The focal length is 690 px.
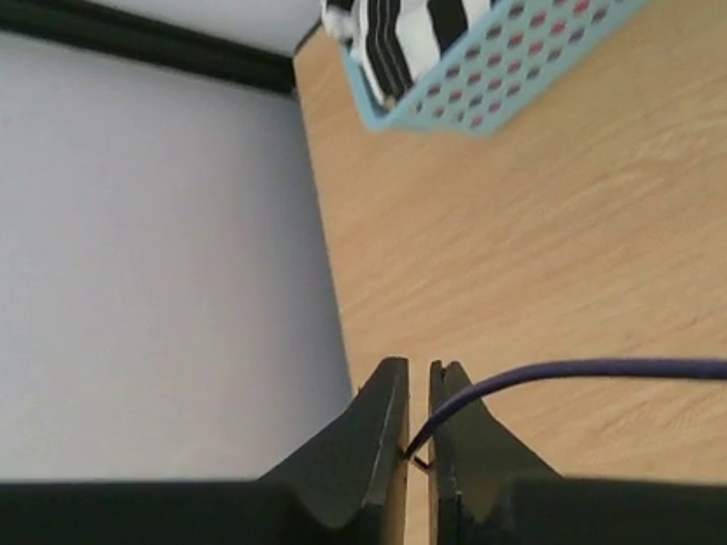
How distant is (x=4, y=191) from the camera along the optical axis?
1.555 ft

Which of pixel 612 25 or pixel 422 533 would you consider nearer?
pixel 612 25

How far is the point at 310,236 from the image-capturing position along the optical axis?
0.608 meters

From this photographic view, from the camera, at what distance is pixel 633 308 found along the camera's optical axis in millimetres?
330

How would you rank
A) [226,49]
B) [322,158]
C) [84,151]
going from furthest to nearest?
1. [226,49]
2. [322,158]
3. [84,151]

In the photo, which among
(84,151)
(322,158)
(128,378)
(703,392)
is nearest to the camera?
(703,392)

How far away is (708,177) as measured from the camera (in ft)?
0.994

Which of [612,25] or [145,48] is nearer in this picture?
[612,25]

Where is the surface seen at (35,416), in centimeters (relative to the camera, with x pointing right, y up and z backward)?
(-20.2, -9.0, -43.4)

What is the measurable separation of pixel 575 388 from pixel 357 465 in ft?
0.962

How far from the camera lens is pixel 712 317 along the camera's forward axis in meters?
0.297

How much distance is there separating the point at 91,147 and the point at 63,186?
0.131 feet

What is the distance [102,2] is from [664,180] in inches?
17.47

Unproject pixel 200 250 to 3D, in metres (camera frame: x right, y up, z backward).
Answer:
(-0.125, 0.016, -0.541)

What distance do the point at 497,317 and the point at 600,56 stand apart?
0.503 feet

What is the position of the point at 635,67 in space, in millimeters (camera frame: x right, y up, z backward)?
(135, 102, -336)

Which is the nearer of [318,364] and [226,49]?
[318,364]

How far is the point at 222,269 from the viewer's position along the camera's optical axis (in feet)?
1.796

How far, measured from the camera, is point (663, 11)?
32.5 cm

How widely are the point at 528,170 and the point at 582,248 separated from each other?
2.37 inches

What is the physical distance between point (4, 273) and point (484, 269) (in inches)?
12.04

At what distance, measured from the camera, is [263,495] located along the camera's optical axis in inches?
1.54

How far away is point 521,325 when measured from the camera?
0.386m
